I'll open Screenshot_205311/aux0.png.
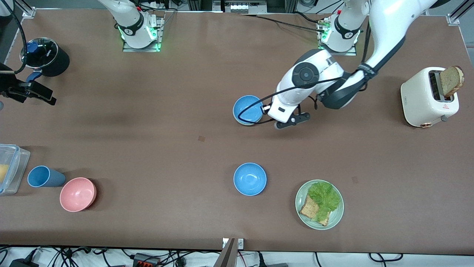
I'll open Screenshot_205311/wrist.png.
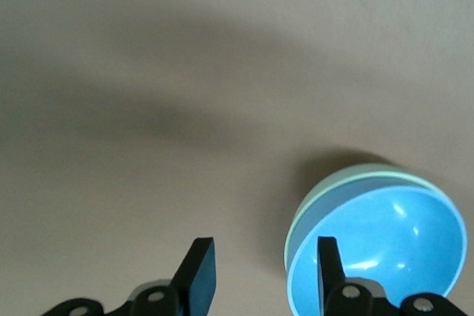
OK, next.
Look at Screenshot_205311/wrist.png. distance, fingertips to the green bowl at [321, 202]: 111 mm
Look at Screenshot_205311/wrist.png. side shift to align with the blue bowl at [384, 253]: 85 mm right
